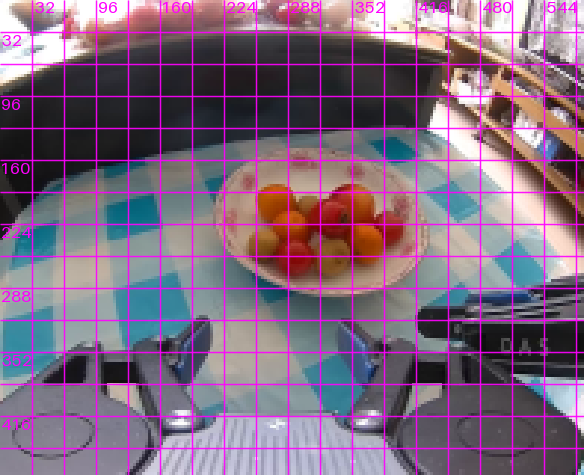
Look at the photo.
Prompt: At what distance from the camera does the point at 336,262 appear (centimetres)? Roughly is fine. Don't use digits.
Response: Twenty-three centimetres

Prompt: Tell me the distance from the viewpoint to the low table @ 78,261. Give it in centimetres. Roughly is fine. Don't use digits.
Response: Twenty-three centimetres

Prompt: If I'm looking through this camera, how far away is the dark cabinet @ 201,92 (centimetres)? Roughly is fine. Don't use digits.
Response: Thirty-two centimetres

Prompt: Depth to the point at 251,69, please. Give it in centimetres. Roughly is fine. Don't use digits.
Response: Thirty-two centimetres

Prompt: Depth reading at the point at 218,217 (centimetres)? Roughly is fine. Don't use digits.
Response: Twenty-four centimetres

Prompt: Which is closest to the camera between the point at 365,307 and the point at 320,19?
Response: The point at 365,307

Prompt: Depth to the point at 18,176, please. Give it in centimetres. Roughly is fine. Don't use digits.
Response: Twenty-nine centimetres

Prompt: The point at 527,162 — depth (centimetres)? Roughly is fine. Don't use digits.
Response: One hundred nine centimetres

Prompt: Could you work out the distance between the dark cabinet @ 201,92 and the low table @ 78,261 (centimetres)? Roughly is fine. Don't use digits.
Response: Twenty-two centimetres

